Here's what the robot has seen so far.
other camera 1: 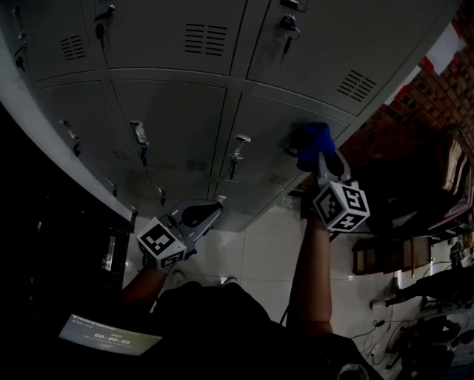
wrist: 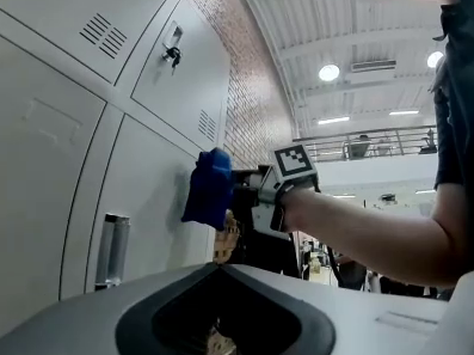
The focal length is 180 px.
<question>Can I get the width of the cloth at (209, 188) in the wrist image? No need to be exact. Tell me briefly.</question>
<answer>It's about 81 mm across.</answer>
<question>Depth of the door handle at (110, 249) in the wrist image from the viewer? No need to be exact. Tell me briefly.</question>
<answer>Roughly 207 mm from the viewpoint.</answer>
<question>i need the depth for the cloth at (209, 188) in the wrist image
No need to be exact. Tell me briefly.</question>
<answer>Somewhere near 318 mm.</answer>
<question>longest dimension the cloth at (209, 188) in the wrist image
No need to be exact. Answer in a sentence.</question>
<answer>I make the cloth at (209, 188) in the wrist image about 139 mm.</answer>
